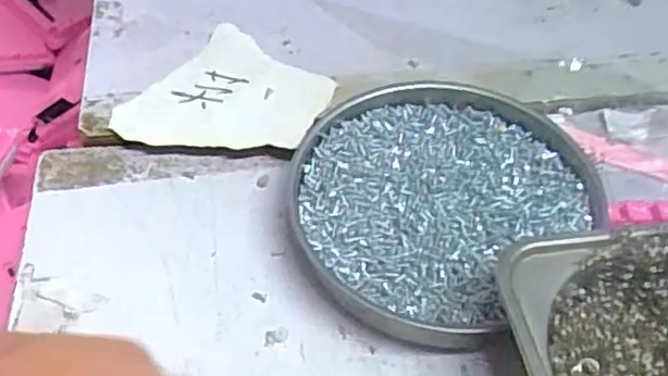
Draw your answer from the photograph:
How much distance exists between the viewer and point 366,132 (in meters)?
0.348

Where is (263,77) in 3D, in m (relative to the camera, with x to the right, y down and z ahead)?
(-0.038, -0.059, 0.380)

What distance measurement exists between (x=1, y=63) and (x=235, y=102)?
2.059ft

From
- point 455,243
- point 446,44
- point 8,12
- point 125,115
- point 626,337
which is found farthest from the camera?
point 8,12

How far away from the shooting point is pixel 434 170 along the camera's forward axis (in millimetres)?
342

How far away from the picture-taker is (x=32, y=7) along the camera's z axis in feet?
2.927

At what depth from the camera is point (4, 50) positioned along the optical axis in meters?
0.878

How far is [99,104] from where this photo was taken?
0.363 m

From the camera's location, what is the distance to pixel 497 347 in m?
0.288

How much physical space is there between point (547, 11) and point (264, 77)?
180mm

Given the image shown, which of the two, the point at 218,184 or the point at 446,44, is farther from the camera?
the point at 446,44

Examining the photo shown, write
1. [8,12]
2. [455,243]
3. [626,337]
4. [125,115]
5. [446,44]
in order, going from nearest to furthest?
[626,337] → [455,243] → [125,115] → [446,44] → [8,12]

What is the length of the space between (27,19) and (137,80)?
605 mm

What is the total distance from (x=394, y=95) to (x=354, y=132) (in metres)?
0.031

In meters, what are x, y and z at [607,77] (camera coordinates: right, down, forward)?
(0.150, -0.060, 0.389)

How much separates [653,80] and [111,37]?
0.303 metres

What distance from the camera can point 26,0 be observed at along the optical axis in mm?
894

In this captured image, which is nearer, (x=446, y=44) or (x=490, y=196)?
(x=490, y=196)

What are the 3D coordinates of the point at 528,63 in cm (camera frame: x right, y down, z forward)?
(10.8, -6.9, 39.6)

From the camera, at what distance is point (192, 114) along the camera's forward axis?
1.193ft

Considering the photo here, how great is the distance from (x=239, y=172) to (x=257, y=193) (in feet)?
0.050

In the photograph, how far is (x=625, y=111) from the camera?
1.238 ft

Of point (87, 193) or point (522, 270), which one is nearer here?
point (522, 270)
